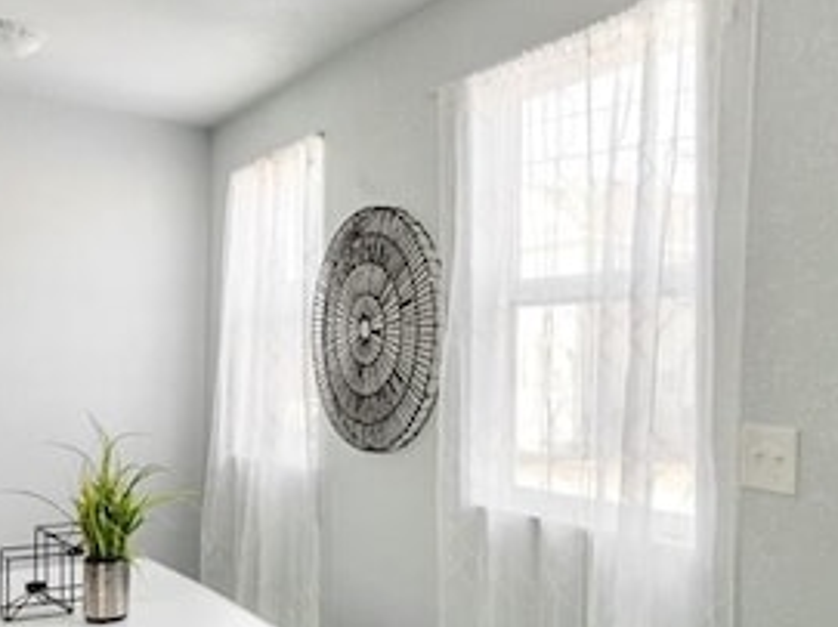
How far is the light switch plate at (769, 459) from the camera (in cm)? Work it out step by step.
Endpoints: (770, 424), (771, 494)
Actual size ≈ 13.4 cm
Apparent size = √((771 − 770)² + (494 − 424)²) = 70 px
Focal length ≈ 950 px
Depth = focal length × actual size / apparent size = 950 × 13.4 / 70 = 181.9 cm
